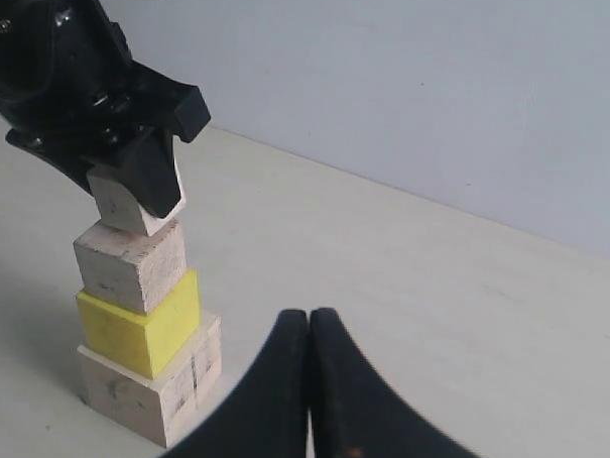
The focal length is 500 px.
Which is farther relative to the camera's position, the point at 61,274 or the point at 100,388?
the point at 61,274

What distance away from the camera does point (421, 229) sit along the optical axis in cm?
67.3

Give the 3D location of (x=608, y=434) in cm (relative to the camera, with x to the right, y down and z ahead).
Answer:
(26.8, 18.1, 45.3)

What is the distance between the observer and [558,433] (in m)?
0.449

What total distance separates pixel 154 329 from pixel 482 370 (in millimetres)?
322

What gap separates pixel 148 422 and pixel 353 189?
17.58 inches

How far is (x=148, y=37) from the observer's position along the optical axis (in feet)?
2.749

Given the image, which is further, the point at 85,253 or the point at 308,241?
the point at 308,241

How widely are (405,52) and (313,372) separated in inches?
24.02

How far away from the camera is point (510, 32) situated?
0.569 metres

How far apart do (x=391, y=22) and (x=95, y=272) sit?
48.5cm

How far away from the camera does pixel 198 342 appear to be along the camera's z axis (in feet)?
1.307

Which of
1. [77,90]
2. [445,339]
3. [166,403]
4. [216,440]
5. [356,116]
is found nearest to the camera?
[216,440]

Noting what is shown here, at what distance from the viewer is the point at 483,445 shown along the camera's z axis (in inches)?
17.14

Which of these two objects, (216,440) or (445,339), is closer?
(216,440)

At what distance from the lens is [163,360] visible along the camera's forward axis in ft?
1.225

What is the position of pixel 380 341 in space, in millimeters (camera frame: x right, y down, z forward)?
(77, 114, 515)

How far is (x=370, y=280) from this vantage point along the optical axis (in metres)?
0.585

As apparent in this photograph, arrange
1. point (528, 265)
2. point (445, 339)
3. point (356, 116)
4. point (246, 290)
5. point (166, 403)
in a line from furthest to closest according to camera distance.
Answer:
point (356, 116) → point (528, 265) → point (246, 290) → point (445, 339) → point (166, 403)

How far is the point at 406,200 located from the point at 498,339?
25.7cm

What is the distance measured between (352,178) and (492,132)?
0.215 m

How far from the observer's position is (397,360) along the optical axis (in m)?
0.498

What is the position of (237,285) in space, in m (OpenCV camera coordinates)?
(-0.076, 0.064, 0.561)
